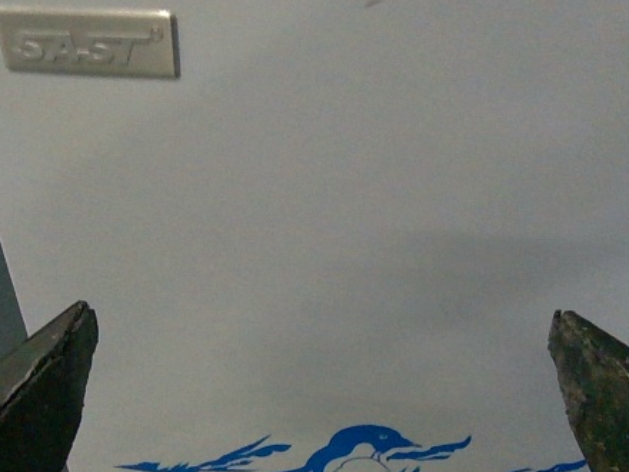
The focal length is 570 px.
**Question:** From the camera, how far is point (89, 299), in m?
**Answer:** Somewhere near 0.28 m.

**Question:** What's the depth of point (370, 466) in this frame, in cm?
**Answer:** Roughly 33 cm.

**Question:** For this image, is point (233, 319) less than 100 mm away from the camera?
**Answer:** Nope.

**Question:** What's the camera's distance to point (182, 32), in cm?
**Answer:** Roughly 20 cm from the viewpoint.

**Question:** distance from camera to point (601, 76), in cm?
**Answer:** 21 cm.

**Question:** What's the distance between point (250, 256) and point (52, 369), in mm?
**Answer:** ~176 mm

